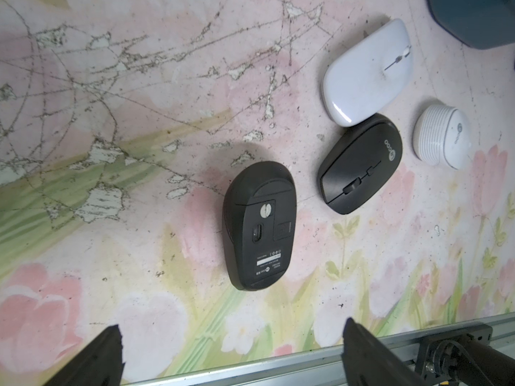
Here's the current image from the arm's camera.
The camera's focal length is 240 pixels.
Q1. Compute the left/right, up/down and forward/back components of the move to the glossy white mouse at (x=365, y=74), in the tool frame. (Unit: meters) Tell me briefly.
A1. Go 0.110 m right, 0.087 m up and 0.161 m forward.

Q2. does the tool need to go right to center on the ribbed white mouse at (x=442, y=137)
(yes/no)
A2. yes

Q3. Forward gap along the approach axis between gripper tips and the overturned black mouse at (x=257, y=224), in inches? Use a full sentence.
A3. Along where the gripper points, the separation between its tips and the overturned black mouse at (x=257, y=224) is 3.2 in.

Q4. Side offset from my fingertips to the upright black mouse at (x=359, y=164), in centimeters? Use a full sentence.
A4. The TCP must translate sideways to align with the upright black mouse at (x=359, y=164), by 10.9 cm right.

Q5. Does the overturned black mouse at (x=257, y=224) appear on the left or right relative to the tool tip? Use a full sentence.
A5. The side of the gripper that the overturned black mouse at (x=257, y=224) is on is the right.

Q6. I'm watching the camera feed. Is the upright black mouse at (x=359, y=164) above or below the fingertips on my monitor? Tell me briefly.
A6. The upright black mouse at (x=359, y=164) appears above the fingertips in the frame.

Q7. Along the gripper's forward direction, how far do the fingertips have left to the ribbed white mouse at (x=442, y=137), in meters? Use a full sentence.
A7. Along the tool axis, the ribbed white mouse at (x=442, y=137) sits beyond the tool tip by 0.190 m.

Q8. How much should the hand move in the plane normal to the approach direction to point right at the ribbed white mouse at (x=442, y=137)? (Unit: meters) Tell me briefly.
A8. Shift 0.217 m right and 0.032 m up.

